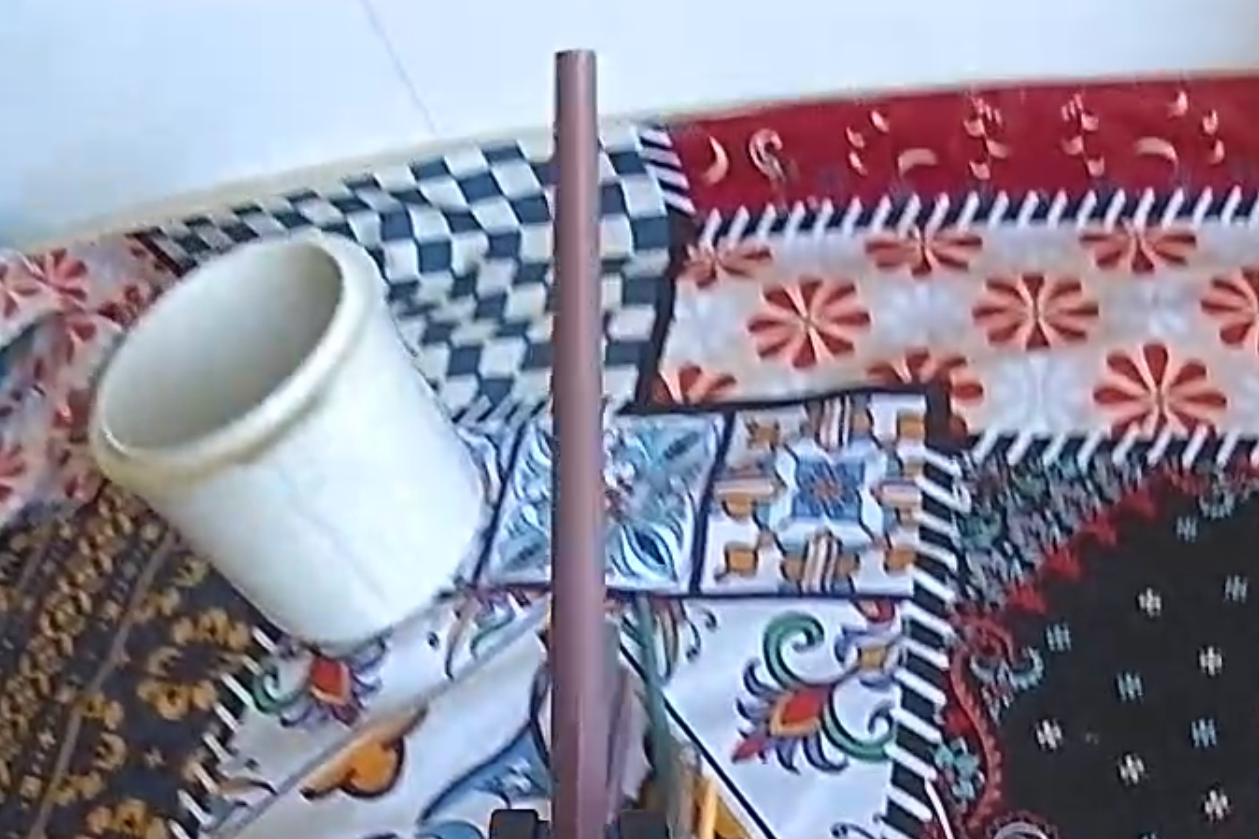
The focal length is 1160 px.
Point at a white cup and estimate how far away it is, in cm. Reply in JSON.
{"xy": [294, 404], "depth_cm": 27.6}
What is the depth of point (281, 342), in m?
0.331
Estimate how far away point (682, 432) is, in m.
0.351
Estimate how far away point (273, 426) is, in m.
0.275
